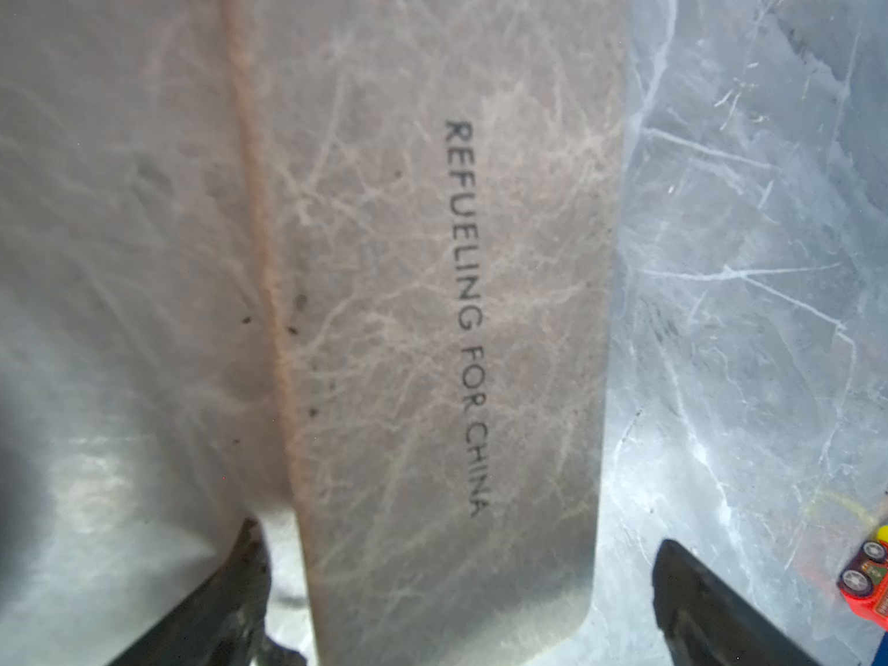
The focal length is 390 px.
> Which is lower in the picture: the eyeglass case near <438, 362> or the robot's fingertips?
the robot's fingertips
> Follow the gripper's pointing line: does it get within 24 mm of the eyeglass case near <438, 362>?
no
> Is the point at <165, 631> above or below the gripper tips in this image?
below
